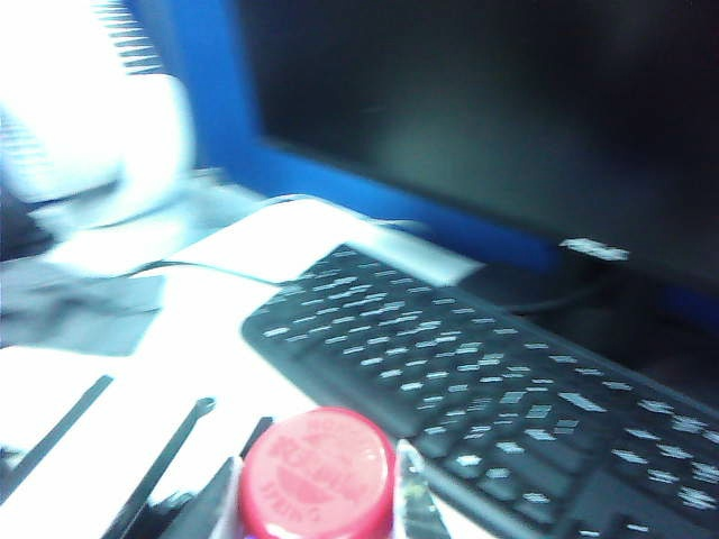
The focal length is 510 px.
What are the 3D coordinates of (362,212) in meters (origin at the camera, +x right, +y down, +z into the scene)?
(-0.005, -0.068, 0.633)

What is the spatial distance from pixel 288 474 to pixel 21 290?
459 millimetres

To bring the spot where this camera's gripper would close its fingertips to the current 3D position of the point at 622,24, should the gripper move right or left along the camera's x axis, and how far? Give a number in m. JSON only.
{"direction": "right", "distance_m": 0.126}

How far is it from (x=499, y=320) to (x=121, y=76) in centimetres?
43.3

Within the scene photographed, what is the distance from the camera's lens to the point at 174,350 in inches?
17.42

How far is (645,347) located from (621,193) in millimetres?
162

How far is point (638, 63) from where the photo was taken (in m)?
0.238

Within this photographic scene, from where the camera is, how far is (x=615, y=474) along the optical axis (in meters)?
0.307

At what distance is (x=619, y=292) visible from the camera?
13.90 inches

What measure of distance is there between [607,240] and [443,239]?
0.274 metres

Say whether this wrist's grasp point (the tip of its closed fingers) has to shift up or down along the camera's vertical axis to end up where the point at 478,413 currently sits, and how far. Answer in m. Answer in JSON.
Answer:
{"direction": "down", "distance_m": 0.062}

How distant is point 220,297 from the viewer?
0.499 meters

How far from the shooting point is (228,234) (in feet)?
1.940

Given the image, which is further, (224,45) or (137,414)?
(224,45)

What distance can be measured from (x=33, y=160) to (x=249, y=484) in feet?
1.798

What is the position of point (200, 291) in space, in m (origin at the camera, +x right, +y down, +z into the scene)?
(-0.164, 0.023, 0.506)

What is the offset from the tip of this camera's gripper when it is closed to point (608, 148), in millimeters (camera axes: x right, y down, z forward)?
(135, -99, 173)

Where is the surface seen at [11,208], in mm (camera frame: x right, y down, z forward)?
(-359, -60, 520)

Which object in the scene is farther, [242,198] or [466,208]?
[242,198]

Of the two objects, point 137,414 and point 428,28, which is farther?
point 137,414

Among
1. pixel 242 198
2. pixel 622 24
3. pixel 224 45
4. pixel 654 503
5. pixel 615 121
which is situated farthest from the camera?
pixel 242 198

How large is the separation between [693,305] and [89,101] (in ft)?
1.856

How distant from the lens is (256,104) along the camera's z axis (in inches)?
17.52

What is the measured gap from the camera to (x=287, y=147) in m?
0.449

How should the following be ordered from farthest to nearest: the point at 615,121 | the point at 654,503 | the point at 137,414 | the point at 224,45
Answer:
the point at 224,45
the point at 137,414
the point at 654,503
the point at 615,121

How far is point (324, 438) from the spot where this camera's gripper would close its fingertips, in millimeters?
6

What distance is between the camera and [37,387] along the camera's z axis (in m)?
0.411
